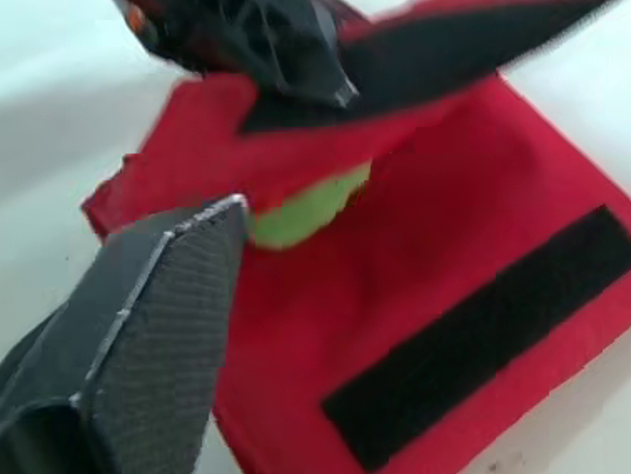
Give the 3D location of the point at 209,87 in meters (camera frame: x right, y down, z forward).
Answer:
(-0.033, -0.048, 0.209)

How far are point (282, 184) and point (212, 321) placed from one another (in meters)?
0.100

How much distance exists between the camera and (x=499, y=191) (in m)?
0.258

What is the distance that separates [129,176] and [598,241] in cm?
16.8

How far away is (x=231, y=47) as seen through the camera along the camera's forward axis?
20.0 centimetres

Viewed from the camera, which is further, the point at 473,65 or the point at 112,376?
the point at 473,65

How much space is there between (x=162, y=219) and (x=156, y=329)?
1.9cm

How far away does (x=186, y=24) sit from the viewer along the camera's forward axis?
0.213 metres

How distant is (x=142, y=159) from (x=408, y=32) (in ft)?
0.291

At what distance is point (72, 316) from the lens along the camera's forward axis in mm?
69

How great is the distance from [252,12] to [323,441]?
0.132 meters

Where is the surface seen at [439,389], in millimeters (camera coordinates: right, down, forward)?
(40, 48, 210)

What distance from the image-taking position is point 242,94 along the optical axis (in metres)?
0.202

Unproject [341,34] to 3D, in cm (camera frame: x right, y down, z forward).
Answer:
(0.8, -6.1, 19.4)

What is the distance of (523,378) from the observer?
0.692 feet

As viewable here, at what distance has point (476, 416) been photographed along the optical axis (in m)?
0.205

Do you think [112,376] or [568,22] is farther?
[568,22]

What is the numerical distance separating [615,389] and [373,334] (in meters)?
0.085

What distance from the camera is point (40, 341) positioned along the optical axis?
0.068m

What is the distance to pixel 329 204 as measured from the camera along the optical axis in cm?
22.4

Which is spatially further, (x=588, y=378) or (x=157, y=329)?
(x=588, y=378)
